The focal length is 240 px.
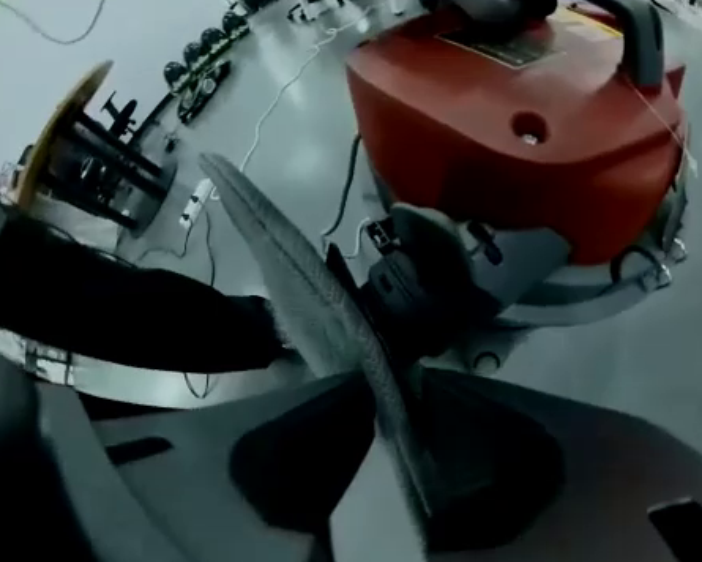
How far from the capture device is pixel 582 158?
50 millimetres

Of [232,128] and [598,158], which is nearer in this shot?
[598,158]

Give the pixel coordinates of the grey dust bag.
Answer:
[308, 299]

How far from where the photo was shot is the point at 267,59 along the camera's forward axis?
1341 millimetres

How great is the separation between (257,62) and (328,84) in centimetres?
117.6

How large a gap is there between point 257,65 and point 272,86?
0.633 meters

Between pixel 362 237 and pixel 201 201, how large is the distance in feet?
2.687

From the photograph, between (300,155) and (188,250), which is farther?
(188,250)

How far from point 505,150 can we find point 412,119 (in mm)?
38

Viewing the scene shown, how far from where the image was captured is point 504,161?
6.0cm

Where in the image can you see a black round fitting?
[426, 272]

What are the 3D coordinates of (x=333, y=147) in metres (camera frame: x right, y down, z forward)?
(-0.069, -0.433, 0.716)

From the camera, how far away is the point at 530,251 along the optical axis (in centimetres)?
8.0

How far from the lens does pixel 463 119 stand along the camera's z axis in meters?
0.064

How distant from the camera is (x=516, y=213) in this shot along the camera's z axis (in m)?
0.074

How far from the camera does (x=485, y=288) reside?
8.7 cm

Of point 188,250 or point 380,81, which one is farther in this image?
point 188,250

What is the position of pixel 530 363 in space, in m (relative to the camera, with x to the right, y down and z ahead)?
(0.331, 0.168, 0.363)

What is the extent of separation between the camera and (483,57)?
6.9 cm
